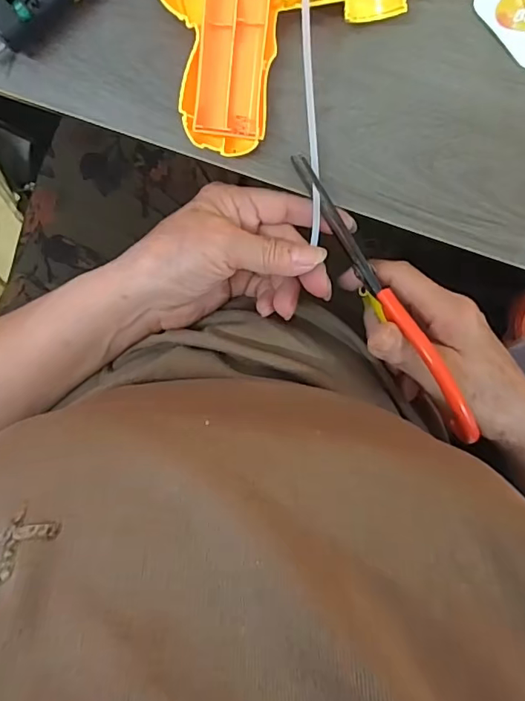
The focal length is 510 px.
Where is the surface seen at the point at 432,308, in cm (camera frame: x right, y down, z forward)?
(9.2, -2.4, 27.4)

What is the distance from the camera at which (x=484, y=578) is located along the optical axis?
17.9 centimetres

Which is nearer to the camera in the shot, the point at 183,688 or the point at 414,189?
the point at 183,688

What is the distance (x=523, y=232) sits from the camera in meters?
0.29

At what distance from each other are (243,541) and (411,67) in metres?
0.25

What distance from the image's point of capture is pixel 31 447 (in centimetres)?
18.5

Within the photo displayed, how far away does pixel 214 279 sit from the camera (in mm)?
259

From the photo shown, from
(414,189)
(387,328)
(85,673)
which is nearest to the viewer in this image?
(85,673)

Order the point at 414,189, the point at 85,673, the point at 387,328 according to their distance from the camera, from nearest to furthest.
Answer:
the point at 85,673
the point at 387,328
the point at 414,189

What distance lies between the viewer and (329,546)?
17.4 cm

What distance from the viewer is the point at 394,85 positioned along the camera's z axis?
0.26m

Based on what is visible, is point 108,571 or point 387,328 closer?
point 108,571

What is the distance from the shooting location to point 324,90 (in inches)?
10.26

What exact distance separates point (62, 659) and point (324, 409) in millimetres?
123

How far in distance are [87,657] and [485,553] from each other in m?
0.13

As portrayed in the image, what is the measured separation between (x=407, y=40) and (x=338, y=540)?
0.824 feet

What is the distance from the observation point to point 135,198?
1.197 feet

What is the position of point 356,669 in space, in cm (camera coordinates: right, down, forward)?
(2.6, 8.5, 15.3)

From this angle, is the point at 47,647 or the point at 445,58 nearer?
the point at 47,647

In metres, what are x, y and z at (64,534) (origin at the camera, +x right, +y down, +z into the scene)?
(-0.059, 0.054, 0.165)

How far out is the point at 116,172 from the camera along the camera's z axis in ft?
1.19

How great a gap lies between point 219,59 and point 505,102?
162 mm

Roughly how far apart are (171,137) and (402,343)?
165 millimetres
